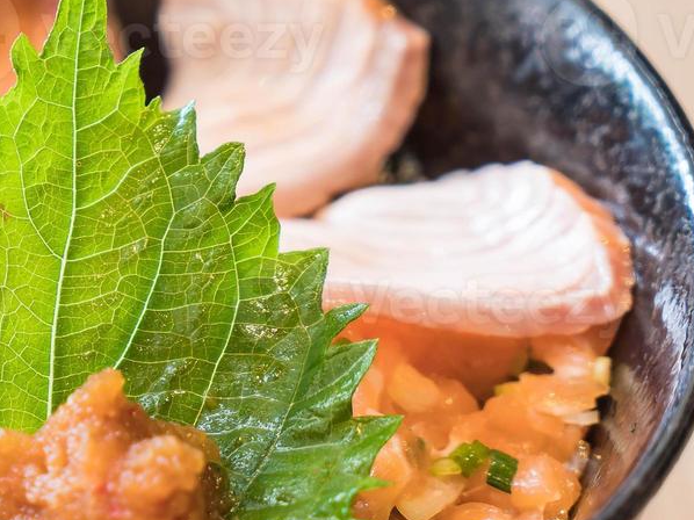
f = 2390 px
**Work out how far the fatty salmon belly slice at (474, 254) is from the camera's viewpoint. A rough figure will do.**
Maybe 0.33 m.

